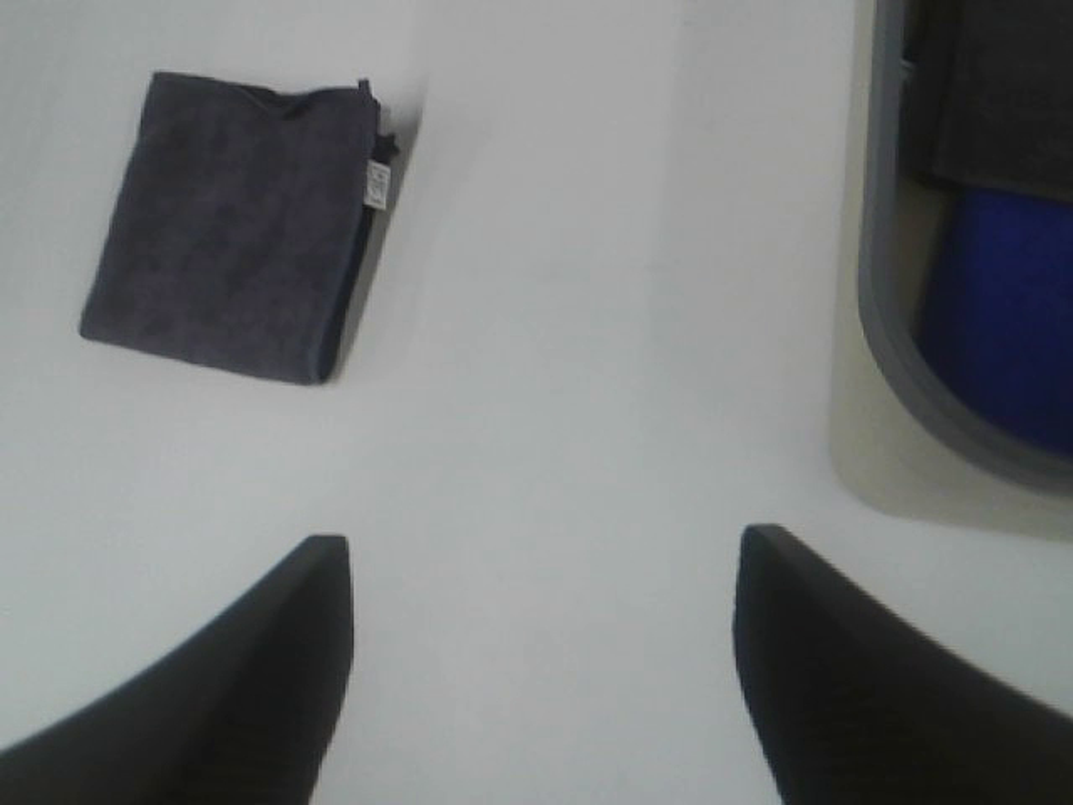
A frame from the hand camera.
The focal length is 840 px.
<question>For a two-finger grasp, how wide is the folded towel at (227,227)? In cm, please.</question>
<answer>around 15 cm</answer>
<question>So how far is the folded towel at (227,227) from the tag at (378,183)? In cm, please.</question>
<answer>around 9 cm</answer>
